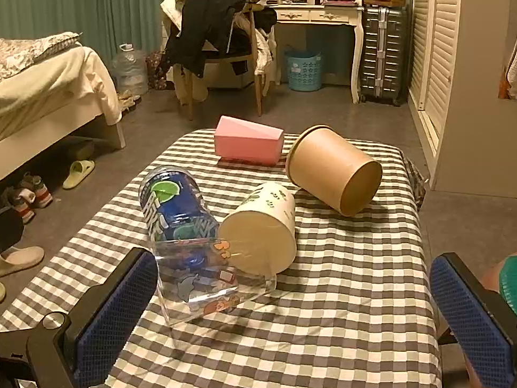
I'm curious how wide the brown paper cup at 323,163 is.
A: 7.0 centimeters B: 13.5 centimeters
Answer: A
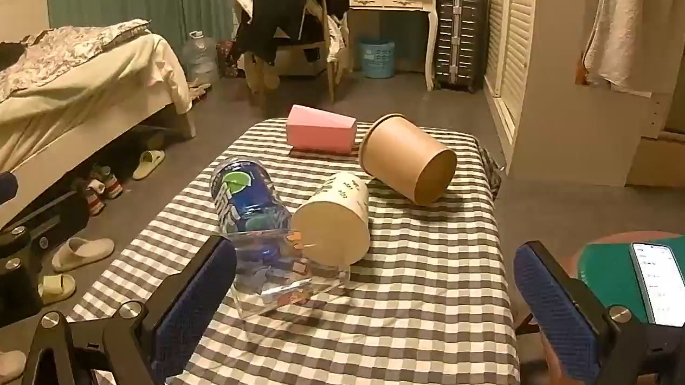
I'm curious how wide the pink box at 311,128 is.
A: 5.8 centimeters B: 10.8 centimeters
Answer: A
